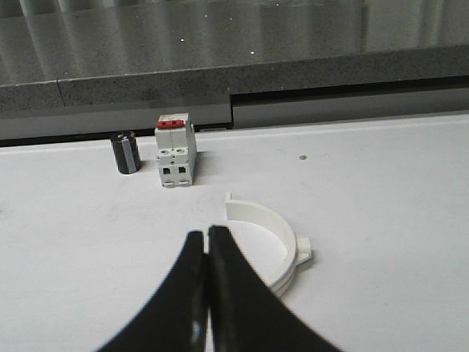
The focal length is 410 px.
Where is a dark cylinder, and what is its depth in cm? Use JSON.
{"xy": [124, 140], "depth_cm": 48.6}
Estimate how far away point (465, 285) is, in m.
0.307
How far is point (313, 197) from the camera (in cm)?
42.2
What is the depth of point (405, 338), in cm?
27.6
